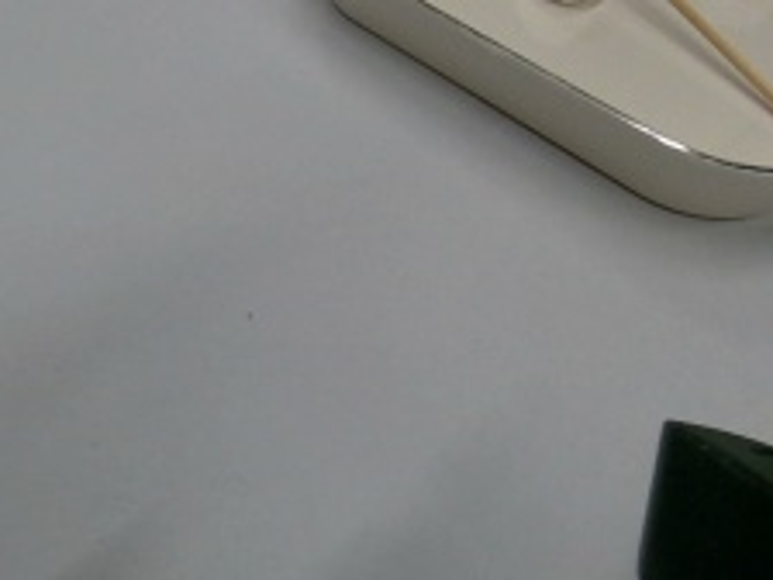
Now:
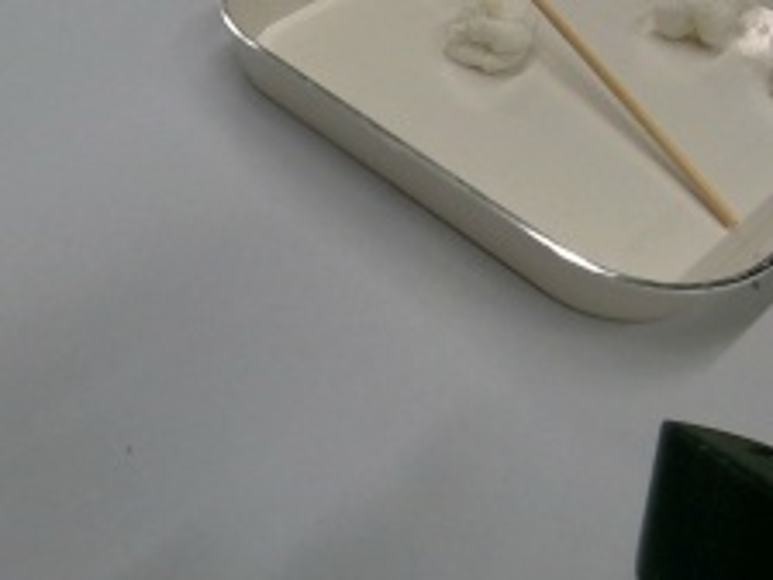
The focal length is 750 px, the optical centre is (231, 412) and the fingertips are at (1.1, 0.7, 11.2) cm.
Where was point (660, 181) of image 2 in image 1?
[742, 101]
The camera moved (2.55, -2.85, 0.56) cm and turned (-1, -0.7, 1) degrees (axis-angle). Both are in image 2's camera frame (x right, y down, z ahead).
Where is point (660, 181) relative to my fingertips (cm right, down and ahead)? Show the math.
Match in image 1: (742, 101)
Lens distortion: small
With the camera's turn undone = (742, 101) rotated by (1, 0.7, -1) degrees = (754, 74)
Disparity in y = 74 − 181 = -107 px
Pixels from centre = 74 − 412 = -338 px
Depth = (focal length × move down − pixels from centre × move ahead) ÷ disparity = (750 × (-2.85) − (-338) × 0.56) ÷ (-107) = (-2137.5 − (-189.28)) ÷ (-107) = -1948.22 ÷ (-107) = 18.2 cm
Right of the camera = (x − centre x) × depth ÷ focal length = (660 − 231) × 18.2 ÷ 750 = 10.4 cm
Down from the camera = (y − centre y) × depth ÷ focal length = (181 − 412) × 18.2 ÷ 750 = -5.6 cm
From the fingertips = (right, down, depth) − fingertips = (10.4, -5.6, 18.2) − (1.1, 0.7, 11.2) = (9.3, -6.3, 7.0) cm
Would closing now pinch that exact spot? no
